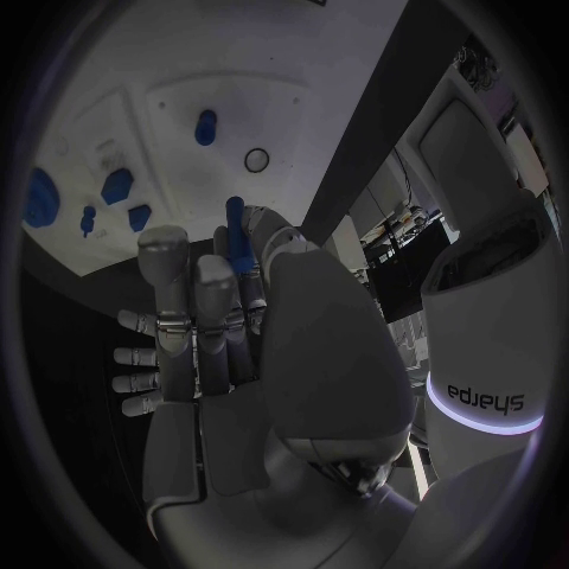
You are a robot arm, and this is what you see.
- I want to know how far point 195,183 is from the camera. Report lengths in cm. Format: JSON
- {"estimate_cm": 12.1}
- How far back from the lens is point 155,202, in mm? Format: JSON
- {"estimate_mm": 118}
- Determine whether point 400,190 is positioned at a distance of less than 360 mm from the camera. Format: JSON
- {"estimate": false}
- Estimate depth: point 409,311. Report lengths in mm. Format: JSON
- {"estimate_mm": 800}
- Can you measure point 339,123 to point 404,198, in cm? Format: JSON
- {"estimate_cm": 90.3}
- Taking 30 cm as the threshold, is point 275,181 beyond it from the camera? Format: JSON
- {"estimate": false}
